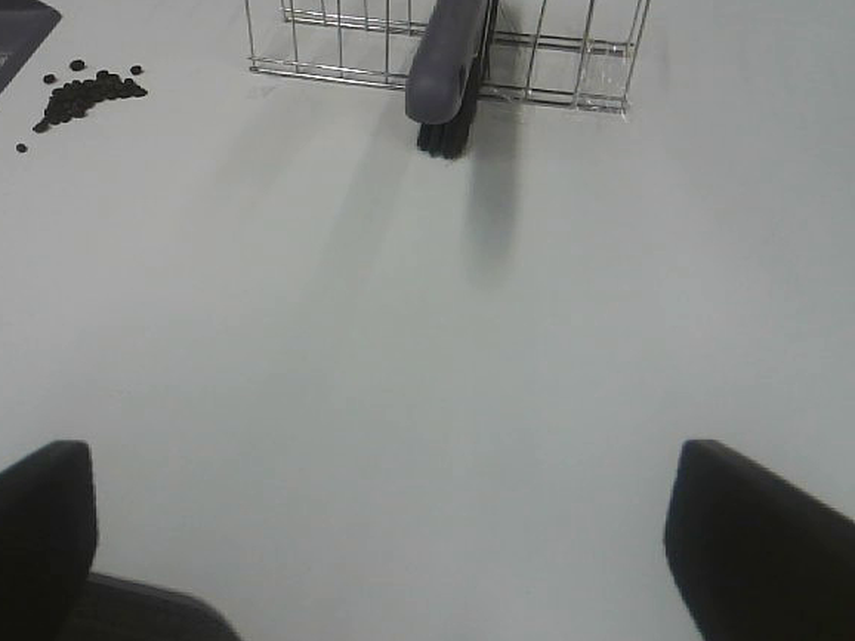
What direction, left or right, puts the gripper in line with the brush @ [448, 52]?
Right
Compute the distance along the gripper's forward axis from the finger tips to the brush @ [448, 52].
29.0 centimeters
